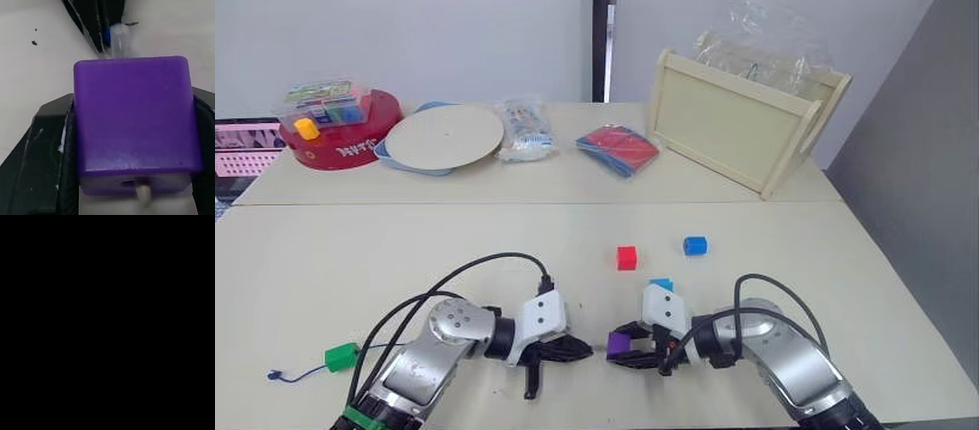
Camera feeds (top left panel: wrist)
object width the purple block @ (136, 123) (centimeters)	2.7
